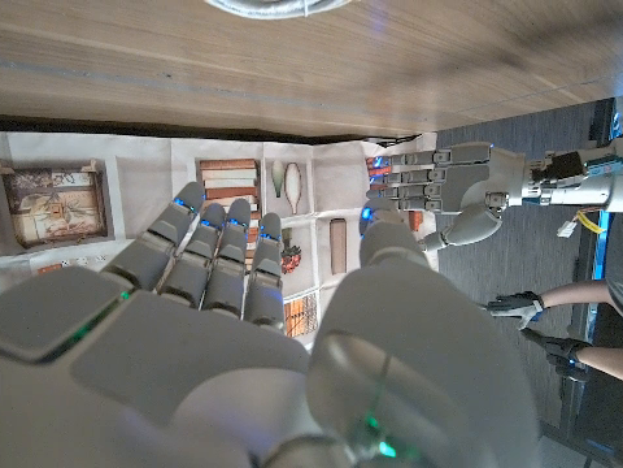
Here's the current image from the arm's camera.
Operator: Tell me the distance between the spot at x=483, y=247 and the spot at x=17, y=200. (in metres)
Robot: Straight line: 2.142 m.
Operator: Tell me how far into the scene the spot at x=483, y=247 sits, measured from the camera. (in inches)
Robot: The spot at x=483, y=247 sits about 75.6 in away.
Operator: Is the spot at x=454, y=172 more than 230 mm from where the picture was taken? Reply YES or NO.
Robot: YES
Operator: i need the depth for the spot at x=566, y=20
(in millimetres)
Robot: 315 mm.
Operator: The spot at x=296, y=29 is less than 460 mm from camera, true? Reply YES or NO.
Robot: YES
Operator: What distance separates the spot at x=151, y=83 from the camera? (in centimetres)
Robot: Maybe 34.5 cm.
